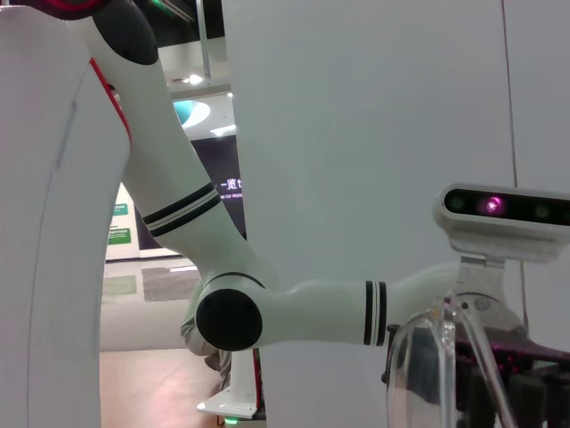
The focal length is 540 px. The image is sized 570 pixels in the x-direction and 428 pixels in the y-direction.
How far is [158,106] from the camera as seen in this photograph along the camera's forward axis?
1.451 ft

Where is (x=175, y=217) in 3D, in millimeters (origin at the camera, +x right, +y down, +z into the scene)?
(-101, 1, 470)

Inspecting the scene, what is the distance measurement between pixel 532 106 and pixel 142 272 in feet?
14.327

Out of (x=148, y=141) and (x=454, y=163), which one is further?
(x=454, y=163)

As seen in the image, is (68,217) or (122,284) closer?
(68,217)

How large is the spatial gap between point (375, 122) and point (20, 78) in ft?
1.771

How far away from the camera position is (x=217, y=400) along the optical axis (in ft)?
6.538

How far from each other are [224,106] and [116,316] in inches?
61.40

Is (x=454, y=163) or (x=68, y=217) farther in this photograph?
(x=454, y=163)

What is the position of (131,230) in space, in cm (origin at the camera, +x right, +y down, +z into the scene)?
(-140.7, 12.8, 476.4)

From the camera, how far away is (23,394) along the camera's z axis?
10.20 inches

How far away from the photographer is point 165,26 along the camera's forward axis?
3.707 metres

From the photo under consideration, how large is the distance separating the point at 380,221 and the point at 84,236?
0.494m

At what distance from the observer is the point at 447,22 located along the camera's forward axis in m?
0.714

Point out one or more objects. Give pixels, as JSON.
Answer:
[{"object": "glasses", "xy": [443, 357]}]

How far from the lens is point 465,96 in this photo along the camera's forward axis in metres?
0.714

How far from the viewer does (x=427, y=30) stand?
2.363ft

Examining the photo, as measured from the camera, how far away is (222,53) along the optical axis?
3455mm
